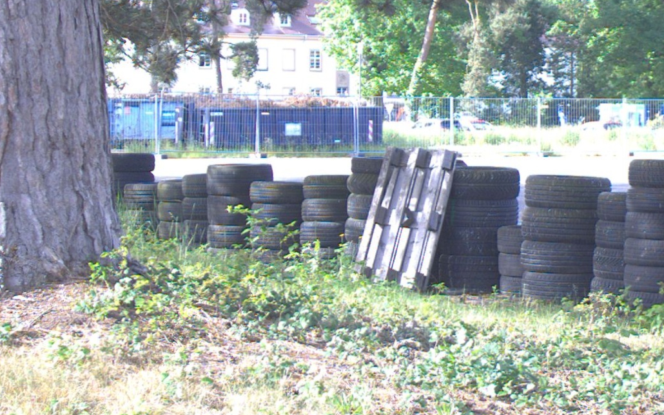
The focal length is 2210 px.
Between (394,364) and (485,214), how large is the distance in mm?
7866

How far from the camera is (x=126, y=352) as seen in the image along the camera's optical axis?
383 inches

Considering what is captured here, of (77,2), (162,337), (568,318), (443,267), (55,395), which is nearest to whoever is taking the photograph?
(55,395)

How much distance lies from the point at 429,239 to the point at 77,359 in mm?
8710

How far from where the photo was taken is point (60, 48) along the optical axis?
431 inches

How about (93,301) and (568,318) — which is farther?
(568,318)

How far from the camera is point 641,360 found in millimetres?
11286

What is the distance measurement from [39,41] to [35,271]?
3.69 feet

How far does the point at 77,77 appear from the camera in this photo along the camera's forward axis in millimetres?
11003

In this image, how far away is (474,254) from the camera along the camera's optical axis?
1784 centimetres

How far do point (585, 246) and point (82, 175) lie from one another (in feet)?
21.7

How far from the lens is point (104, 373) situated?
9445 mm

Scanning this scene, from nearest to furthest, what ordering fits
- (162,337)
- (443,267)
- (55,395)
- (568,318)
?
(55,395) < (162,337) < (568,318) < (443,267)

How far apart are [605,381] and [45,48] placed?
322 cm

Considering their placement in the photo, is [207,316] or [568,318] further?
[568,318]

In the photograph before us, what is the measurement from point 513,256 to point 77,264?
737cm

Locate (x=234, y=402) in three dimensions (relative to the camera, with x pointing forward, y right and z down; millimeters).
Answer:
(9116, -401, 797)

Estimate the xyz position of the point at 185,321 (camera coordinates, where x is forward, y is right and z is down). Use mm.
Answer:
(10290, -680, 528)

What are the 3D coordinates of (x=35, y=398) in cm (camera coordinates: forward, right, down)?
(889, -119, 76)

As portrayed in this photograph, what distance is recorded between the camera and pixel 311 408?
9008 mm

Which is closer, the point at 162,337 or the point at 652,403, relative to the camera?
the point at 652,403

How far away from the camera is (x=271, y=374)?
9591 millimetres

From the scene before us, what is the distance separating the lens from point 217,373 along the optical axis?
9.66 meters
